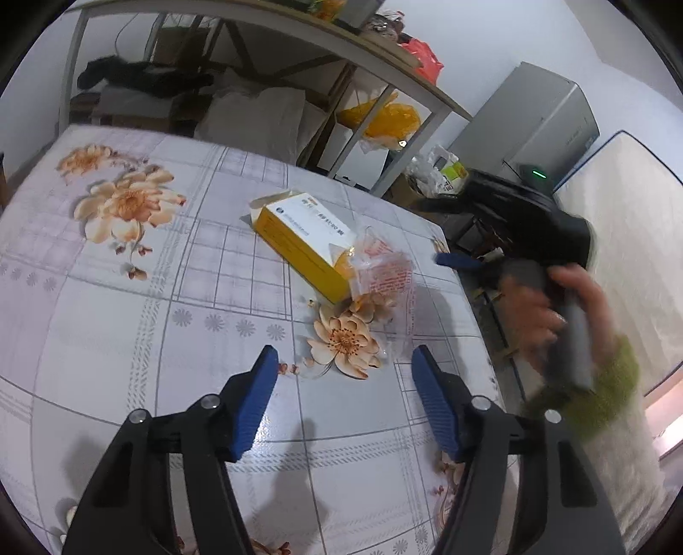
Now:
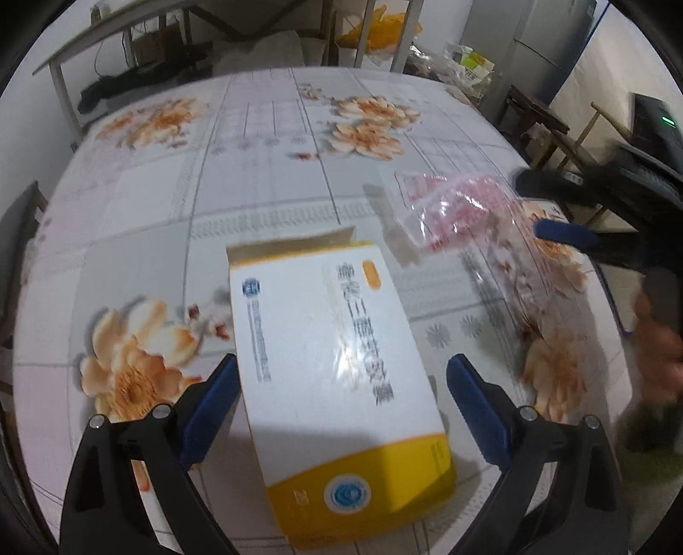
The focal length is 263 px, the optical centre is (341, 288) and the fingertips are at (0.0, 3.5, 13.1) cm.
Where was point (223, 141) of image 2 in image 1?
[189, 299]
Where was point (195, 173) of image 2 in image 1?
[154, 350]
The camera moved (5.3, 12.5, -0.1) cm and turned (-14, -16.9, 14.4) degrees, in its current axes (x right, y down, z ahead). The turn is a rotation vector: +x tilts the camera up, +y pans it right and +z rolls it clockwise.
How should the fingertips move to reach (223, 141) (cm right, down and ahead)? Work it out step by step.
Match in image 1: (189, 299)
Lens distortion: too large to triangulate
Estimated depth ≈ 20.5 cm
Right of the camera ≈ -11.4 cm
Down from the camera ≈ -14.1 cm
From the fingertips = (right, down, depth) − fingertips = (-11.4, -14.1, 20.5) − (0.0, 3.5, 13.1) = (-11.4, -17.6, 7.4) cm
Is that point where the fingertips would close? no
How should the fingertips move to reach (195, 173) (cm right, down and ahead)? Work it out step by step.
Match in image 1: (154, 350)
Lens distortion: too large to triangulate
Estimated depth ≈ 18.0 cm
Right of the camera ≈ -12.3 cm
Down from the camera ≈ -9.6 cm
From the fingertips = (right, down, depth) − fingertips = (-12.3, -9.6, 18.0) − (0.0, 3.5, 13.1) = (-12.3, -13.1, 4.9) cm
Is that point where the fingertips would close? no
